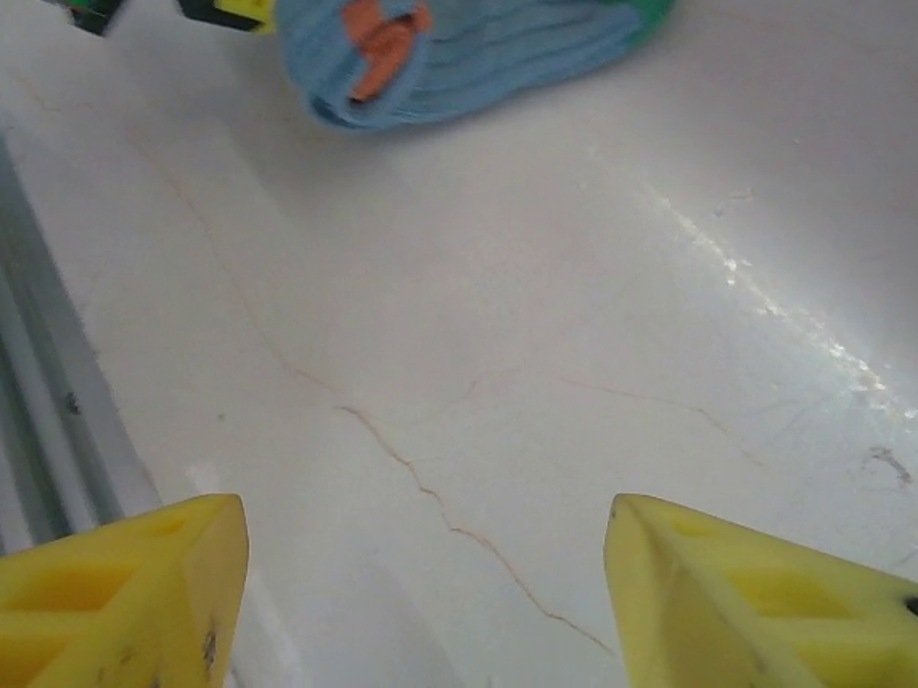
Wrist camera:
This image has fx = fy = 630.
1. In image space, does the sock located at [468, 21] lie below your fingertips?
no
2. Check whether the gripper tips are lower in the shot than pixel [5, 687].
no
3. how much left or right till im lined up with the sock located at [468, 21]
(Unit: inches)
0.6 to the right
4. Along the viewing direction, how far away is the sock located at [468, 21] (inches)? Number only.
8.9
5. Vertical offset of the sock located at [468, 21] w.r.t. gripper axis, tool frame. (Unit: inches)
2.4 up
